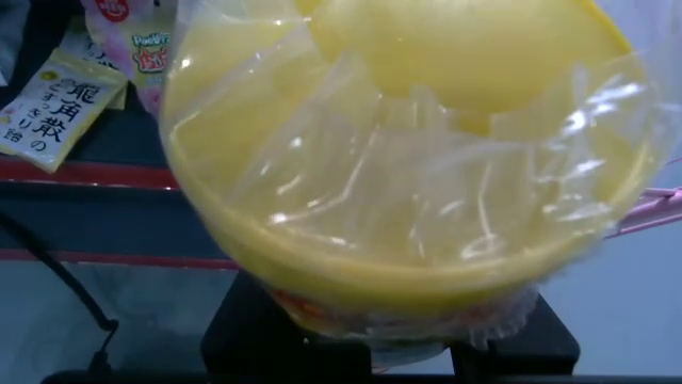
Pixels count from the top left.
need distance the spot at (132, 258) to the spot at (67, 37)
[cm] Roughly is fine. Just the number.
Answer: 51
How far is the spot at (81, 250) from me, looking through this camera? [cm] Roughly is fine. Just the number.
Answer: 88
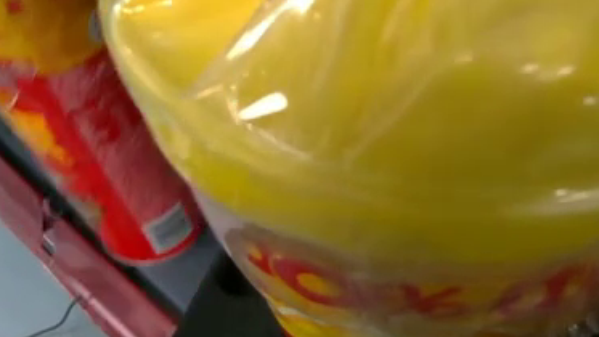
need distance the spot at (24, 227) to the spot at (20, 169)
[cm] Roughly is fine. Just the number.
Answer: 4
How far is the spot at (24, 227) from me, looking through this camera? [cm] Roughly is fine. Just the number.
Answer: 38
